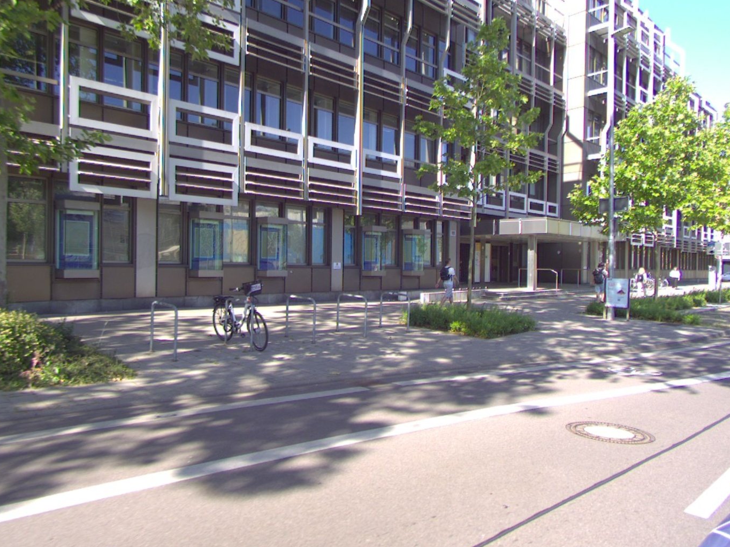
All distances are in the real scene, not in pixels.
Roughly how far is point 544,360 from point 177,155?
11073mm

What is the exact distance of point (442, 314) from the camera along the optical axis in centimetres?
1368

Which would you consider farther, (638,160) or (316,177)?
(638,160)

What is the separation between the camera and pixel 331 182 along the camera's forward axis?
17986mm

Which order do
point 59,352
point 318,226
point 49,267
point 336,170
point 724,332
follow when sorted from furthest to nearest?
1. point 318,226
2. point 336,170
3. point 724,332
4. point 49,267
5. point 59,352

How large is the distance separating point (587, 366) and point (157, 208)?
37.2 ft

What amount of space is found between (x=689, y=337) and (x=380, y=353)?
839cm

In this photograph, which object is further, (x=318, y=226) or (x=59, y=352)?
(x=318, y=226)

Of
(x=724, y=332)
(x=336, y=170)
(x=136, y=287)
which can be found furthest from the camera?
(x=336, y=170)

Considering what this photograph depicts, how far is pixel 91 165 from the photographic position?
43.2 feet

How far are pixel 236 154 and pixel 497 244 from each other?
78.1 feet

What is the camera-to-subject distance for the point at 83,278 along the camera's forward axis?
42.9 ft

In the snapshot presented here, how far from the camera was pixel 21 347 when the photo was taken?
638 centimetres

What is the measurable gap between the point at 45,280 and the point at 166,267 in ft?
10.7

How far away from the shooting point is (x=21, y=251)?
12.2 m

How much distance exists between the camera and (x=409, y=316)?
1420cm

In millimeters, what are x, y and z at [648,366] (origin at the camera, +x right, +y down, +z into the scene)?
(4716, 1500, 9585)

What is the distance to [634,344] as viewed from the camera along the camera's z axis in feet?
39.5

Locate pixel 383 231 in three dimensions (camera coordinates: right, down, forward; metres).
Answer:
(0.69, -1.61, 21.16)

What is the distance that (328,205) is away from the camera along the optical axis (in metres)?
19.6

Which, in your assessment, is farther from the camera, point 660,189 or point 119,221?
point 660,189

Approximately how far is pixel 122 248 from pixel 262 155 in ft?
17.9

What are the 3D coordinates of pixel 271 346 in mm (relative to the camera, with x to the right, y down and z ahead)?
(-1718, 1272, 9566)
